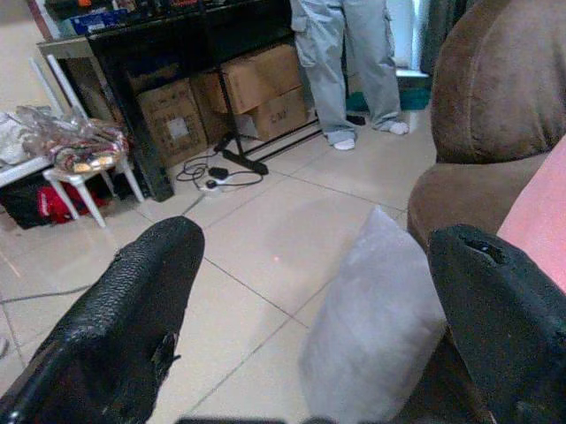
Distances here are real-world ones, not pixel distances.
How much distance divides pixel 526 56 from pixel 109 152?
1334 millimetres

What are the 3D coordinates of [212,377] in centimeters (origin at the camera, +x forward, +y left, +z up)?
(84.1, 18.1, -38.6)

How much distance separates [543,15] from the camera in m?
0.606

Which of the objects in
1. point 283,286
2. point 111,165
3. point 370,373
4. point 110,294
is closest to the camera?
point 110,294

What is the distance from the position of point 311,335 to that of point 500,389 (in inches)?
25.28

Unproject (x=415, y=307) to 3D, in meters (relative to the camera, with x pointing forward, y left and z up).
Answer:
(0.490, -0.171, -0.129)

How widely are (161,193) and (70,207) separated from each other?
38.5cm

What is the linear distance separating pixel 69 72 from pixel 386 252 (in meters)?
1.618

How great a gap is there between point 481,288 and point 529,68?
70.6cm

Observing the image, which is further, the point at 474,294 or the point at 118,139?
the point at 118,139

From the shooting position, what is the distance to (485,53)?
60.9 cm

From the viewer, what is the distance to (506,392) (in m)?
0.070

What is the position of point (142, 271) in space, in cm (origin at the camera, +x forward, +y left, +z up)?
(6.9, 2.8, -1.1)

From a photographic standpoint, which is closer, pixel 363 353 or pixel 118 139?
pixel 363 353

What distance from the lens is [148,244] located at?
2.97 inches

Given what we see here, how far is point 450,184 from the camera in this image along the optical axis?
2.077ft

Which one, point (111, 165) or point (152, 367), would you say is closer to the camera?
point (152, 367)

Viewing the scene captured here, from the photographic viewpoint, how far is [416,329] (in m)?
0.489

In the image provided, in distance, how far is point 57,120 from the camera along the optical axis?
1.284 metres

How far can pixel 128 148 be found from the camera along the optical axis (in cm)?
142.5

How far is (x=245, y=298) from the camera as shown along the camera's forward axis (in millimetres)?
1022

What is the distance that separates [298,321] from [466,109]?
618mm

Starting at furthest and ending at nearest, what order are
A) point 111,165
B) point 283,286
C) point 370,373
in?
point 111,165 > point 283,286 > point 370,373
